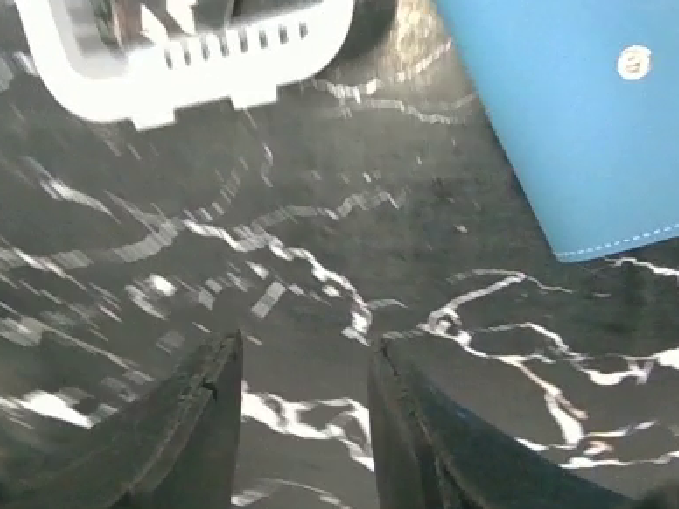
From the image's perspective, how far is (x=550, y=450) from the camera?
0.936 ft

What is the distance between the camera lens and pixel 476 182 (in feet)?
0.862

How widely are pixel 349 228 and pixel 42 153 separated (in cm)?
12.7

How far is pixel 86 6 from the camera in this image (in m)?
0.260

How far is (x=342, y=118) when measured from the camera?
0.267 m

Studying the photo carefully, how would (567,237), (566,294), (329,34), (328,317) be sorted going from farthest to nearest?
(328,317), (566,294), (567,237), (329,34)

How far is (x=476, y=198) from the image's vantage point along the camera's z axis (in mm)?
264

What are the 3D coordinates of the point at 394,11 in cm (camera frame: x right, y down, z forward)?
(1.8, -8.1, 25.2)

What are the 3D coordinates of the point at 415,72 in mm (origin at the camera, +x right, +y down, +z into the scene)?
(26, -61, 256)

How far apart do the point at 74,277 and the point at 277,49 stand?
5.67 inches

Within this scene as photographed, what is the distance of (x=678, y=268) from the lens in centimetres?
25.6

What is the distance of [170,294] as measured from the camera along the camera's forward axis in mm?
303

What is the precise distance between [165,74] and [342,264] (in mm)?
95

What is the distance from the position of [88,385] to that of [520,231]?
0.194m

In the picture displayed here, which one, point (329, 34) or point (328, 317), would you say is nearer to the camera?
point (329, 34)

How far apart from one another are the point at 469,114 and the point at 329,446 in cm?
14.3

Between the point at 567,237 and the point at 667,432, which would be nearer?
the point at 567,237

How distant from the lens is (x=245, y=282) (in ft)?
0.964

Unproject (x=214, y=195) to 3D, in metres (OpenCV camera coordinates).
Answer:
(-0.048, -0.023, 0.286)

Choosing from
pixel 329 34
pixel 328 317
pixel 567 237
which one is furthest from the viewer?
pixel 328 317

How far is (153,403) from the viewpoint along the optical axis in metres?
0.105

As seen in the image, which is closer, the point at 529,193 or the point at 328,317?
the point at 529,193

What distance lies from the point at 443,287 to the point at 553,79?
0.086 meters
